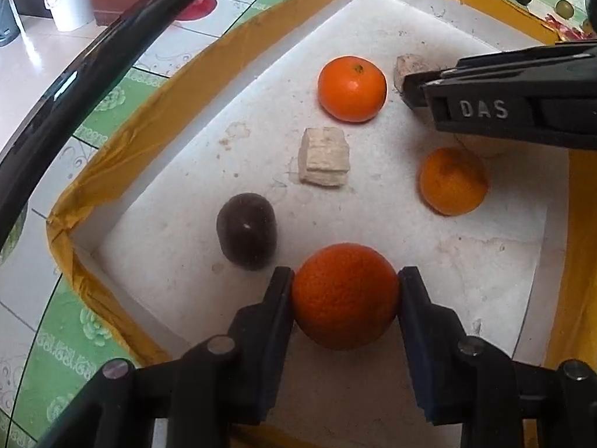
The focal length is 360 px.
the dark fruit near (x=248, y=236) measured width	2 centimeters
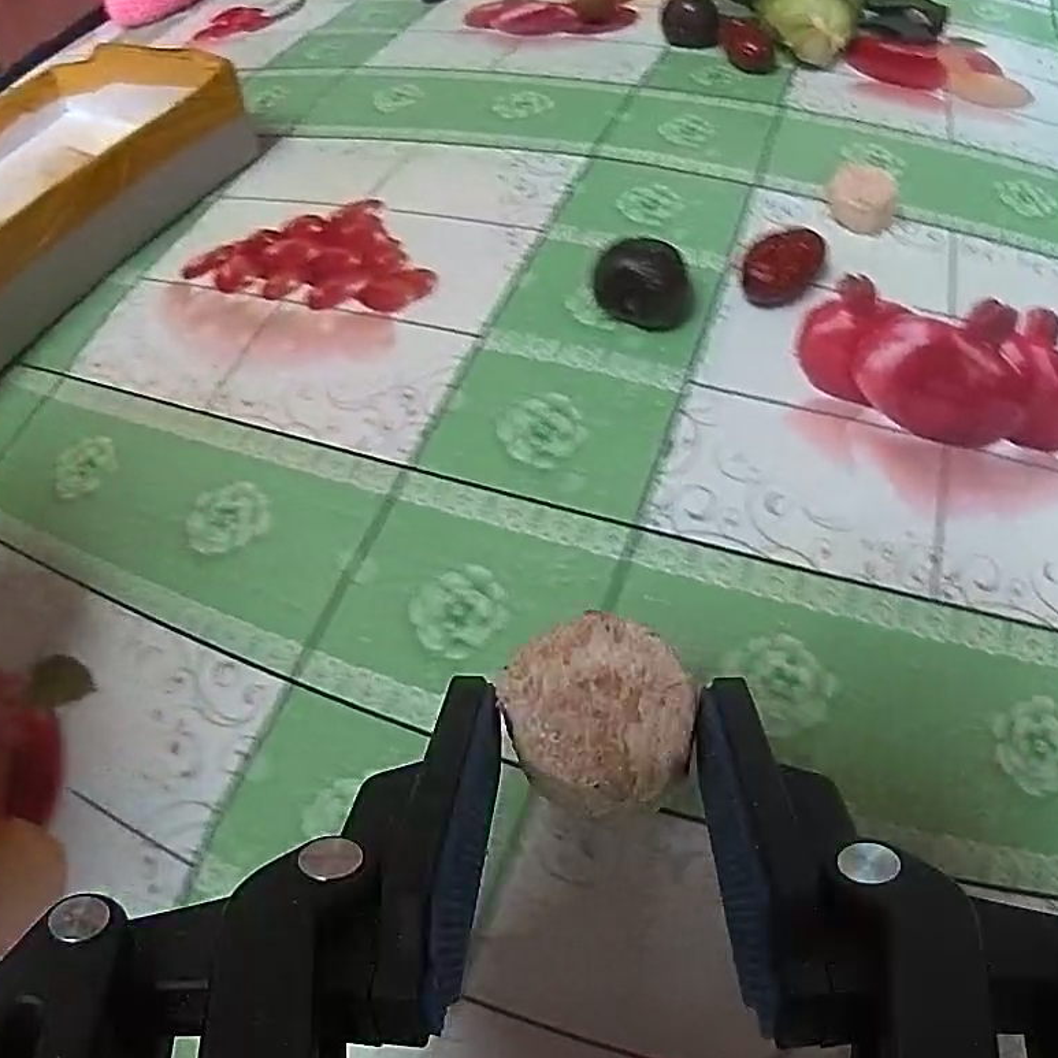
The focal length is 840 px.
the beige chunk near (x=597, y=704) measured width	3 centimeters
